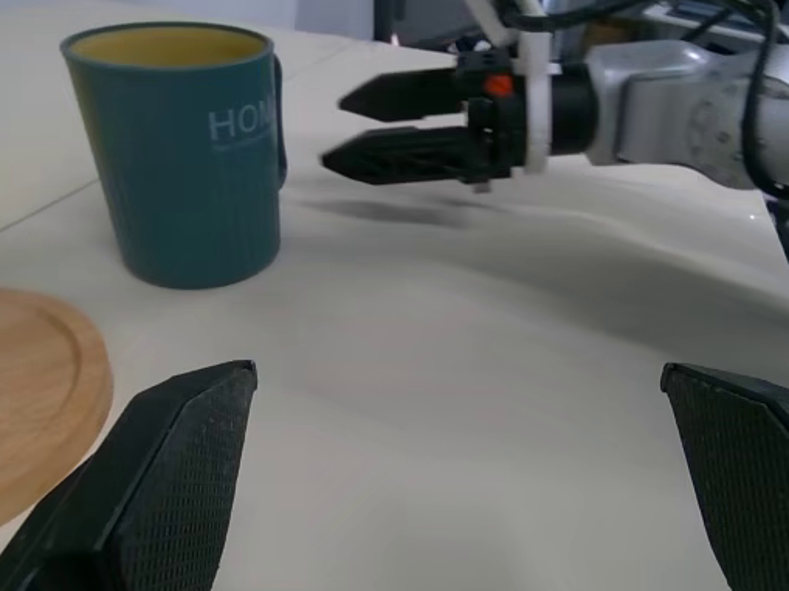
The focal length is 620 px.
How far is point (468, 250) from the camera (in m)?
0.326
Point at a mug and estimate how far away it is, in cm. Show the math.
Location: (189, 151)
Edges: (100, 174), (281, 121)
Apparent size = √((281 - 100)² + (174 - 121)²) = 189 px
Real size ≈ 7.9 cm
Depth = focal length · real size / apparent size = 620 · 7.9 / 189 = 25.9 cm
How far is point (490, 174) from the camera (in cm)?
32.4
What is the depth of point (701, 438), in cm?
8.9
